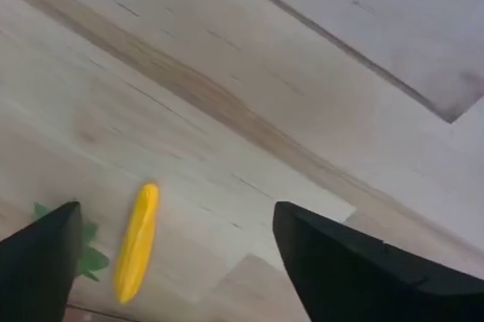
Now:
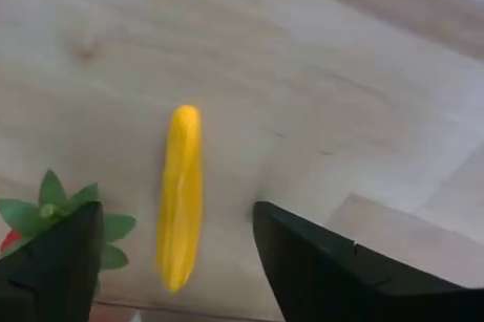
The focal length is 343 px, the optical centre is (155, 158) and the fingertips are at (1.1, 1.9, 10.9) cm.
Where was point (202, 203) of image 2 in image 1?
[152, 246]
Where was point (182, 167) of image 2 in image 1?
[142, 221]
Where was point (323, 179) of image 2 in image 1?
[233, 242]
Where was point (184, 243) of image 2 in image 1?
[135, 271]
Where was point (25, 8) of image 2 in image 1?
[53, 102]
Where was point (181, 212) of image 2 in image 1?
[136, 250]
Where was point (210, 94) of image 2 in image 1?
[167, 179]
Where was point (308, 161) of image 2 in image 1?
[225, 229]
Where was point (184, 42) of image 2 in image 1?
[155, 145]
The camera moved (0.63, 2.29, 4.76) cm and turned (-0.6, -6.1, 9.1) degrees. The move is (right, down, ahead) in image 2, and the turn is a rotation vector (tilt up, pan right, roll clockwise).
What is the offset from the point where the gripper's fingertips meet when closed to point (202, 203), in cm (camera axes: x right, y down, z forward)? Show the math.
In image 1: (152, 246)
Lens distortion: small
Corrected for the turn = (152, 246) rotated by (0.6, 6.1, -9.1) degrees = (202, 239)
Parallax in y = 239 − 203 = 36 px
Pixels from centre = 239 − 158 = 81 px
Depth = (focal length × move down − pixels from centre × move ahead) / parallax = (343 × 2.29 − 81 × 4.76) / 36 = (785.47 − 385.56) / 36 = 399.91 / 36 = 11.1 cm
Right of the camera = (x − centre x) × depth / focal length = (202 − 155) × 11.1 / 343 = 1.5 cm
Down from the camera = (y − centre y) × depth / focal length = (203 − 158) × 11.1 / 343 = 1.5 cm
Offset = (right, down, depth) − fingertips = (1.5, 1.5, 11.1) − (1.1, 1.9, 10.9) = (0.4, -0.4, 0.2) cm
Between the fingers? yes
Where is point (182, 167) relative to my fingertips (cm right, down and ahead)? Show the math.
In image 1: (142, 221)
Lens distortion: small
Corrected for the turn = (142, 221) rotated by (0.6, 6.1, -9.1) degrees = (188, 216)
Parallax in y = 216 − 167 = 49 px
Pixels from centre = 216 − 158 = 58 px
Depth = (focal length × move down − pixels from centre × move ahead) / parallax = (343 × 2.29 − 58 × 4.76) / 49 = (785.47 − 276.08) / 49 = 509.39 / 49 = 10.4 cm
Right of the camera = (x − centre x) × depth / focal length = (182 − 155) × 10.4 / 343 = 0.8 cm
Down from the camera = (y − centre y) × depth / focal length = (167 − 158) × 10.4 / 343 = 0.3 cm
Offset = (right, down, depth) − fingertips = (0.8, 0.3, 10.4) − (1.1, 1.9, 10.9) = (-0.3, -1.6, -0.5) cm
Between the fingers? maybe
